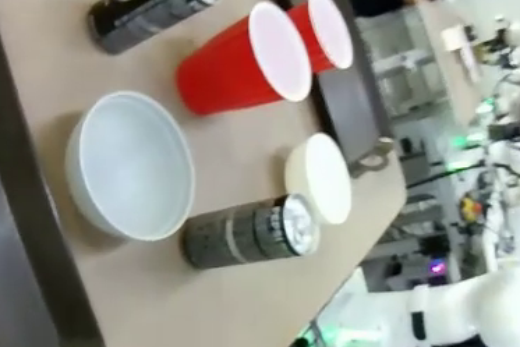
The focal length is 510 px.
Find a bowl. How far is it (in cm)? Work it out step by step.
Position in the image: (130, 165)
Opposite edges: (130, 92), (130, 237)
Size in pixels = 237 - 92 = 145 px
Real size ≈ 11.6 cm
Distance = focal length * real size / size in pixels = 510 * 11.6 / 145 = 40.8 cm
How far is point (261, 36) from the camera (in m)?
0.44
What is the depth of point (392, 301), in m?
0.94
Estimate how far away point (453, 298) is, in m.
0.83
